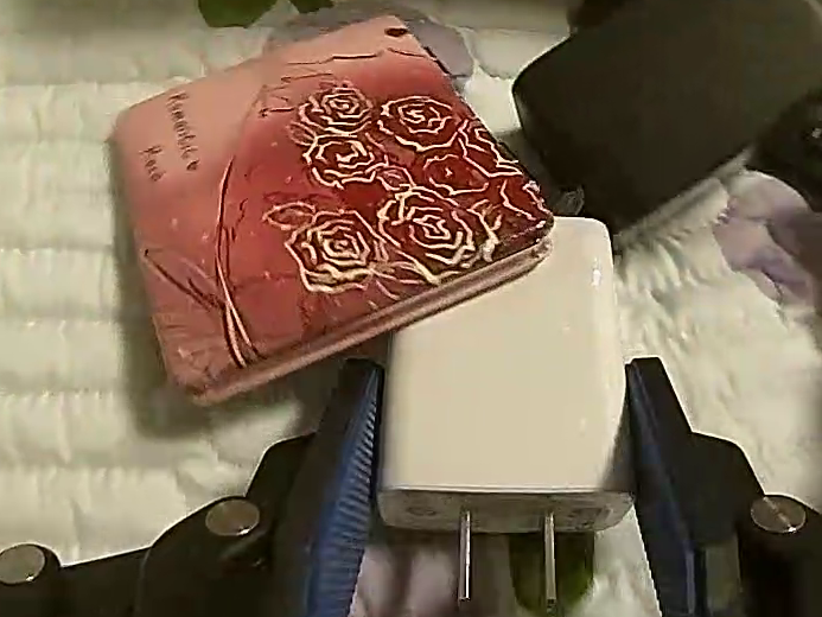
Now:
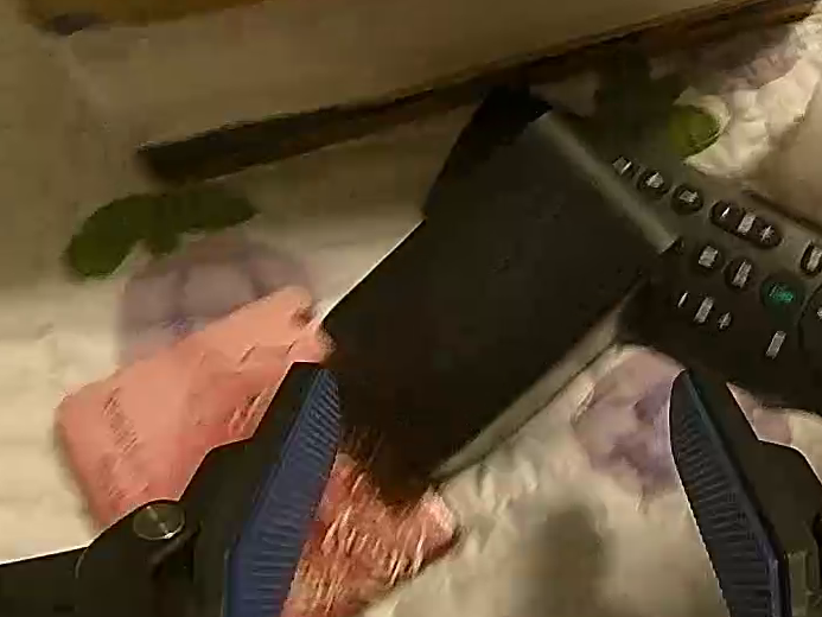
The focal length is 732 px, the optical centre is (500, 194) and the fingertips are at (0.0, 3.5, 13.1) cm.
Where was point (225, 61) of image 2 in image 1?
out of view
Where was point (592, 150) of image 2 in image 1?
out of view
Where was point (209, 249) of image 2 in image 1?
[364, 11]
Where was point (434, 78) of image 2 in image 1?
out of view
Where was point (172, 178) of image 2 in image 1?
out of view
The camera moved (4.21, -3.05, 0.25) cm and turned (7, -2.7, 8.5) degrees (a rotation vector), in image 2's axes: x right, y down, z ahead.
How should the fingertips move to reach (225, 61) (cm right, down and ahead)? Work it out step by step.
In image 1: out of view, so can't triangulate
Depth ≈ 14.4 cm
Right of the camera ≈ -5.8 cm
Down from the camera ≈ -2.8 cm
From the fingertips = (right, down, depth) − fingertips = (-5.8, -2.8, 14.4) − (0.0, 3.5, 13.1) = (-5.8, -6.3, 1.3) cm
Would closing now pinch that exact spot? no
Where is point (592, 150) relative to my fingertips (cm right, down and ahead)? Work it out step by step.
In image 1: out of view, so can't triangulate
Depth ≈ 14.0 cm
Right of the camera = (x − centre x) × depth / focal length = (592 − 500) × 14.0 / 732 = 1.8 cm
Down from the camera = (y − centre y) × depth / focal length = (150 − 194) × 14.0 / 732 = -0.8 cm
From the fingertips = (right, down, depth) − fingertips = (1.8, -0.8, 14.0) − (0.0, 3.5, 13.1) = (1.8, -4.3, 0.9) cm
Would closing now pinch that exact spot? no
